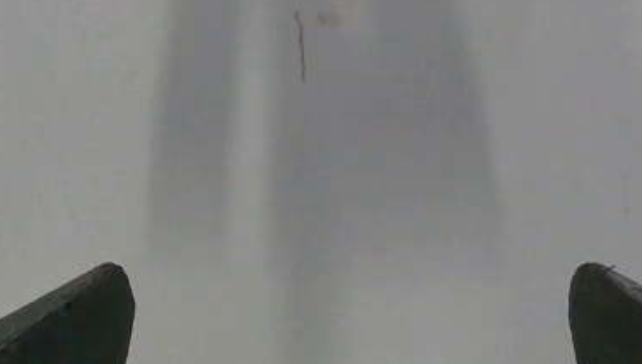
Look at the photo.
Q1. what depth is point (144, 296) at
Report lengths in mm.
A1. 220 millimeters

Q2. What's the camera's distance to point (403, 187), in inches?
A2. 9.1 inches

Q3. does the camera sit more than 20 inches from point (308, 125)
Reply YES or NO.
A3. NO

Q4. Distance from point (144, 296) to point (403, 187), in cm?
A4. 8.5 centimeters

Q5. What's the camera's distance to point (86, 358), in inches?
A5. 5.0 inches

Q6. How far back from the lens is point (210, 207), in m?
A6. 0.229 meters

